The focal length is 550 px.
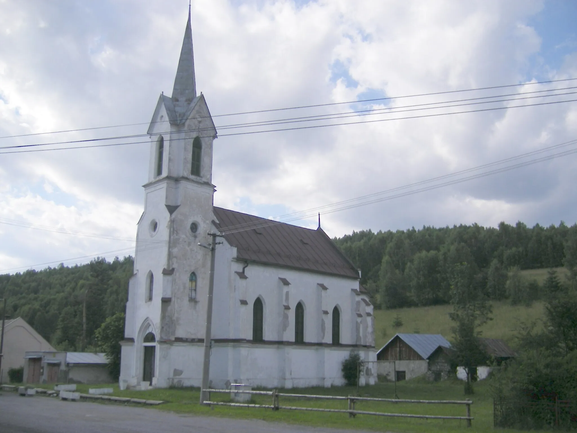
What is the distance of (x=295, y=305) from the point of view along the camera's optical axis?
3988 centimetres

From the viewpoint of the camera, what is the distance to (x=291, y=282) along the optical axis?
1572 inches

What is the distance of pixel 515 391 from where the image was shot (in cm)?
1861

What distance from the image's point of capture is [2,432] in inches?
553

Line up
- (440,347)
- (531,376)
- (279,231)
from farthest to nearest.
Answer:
(440,347), (279,231), (531,376)

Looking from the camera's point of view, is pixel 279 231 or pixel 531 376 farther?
pixel 279 231

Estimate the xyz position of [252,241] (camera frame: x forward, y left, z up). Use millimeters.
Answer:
(39375, 2608, -1782)

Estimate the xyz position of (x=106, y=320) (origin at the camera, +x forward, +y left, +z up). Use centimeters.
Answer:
(5762, 1902, -1089)

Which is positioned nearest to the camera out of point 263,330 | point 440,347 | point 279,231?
point 263,330

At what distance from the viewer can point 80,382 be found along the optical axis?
50.9m

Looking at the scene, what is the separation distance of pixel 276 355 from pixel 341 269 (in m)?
10.8

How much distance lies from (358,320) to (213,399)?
1917cm

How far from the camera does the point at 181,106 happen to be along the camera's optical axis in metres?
38.8

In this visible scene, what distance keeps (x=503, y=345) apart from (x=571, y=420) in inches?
1604

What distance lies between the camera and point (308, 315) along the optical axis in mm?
40719

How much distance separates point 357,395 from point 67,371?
2902 centimetres

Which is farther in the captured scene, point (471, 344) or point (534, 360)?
point (471, 344)

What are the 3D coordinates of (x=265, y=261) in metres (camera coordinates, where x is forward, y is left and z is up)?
(38.19, 1.57, -3.10)

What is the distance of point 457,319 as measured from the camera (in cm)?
4062

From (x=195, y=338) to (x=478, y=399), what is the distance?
17495mm

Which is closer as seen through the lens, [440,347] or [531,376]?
[531,376]

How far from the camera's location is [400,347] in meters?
55.5

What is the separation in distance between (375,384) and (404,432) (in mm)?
29268
